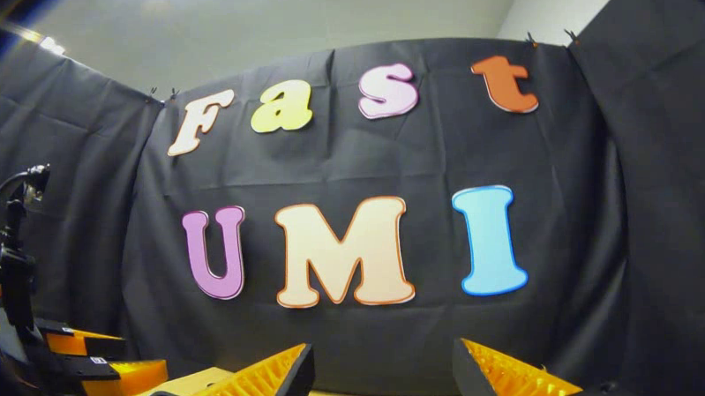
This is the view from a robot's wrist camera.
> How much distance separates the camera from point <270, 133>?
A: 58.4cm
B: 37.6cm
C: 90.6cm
C
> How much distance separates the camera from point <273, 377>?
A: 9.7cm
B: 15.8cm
A
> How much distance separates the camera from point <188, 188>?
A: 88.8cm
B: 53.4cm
A
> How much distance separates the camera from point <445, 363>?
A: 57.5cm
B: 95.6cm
A
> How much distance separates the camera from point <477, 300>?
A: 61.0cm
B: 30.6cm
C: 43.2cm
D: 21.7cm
A
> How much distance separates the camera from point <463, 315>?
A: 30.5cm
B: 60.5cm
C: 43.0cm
B
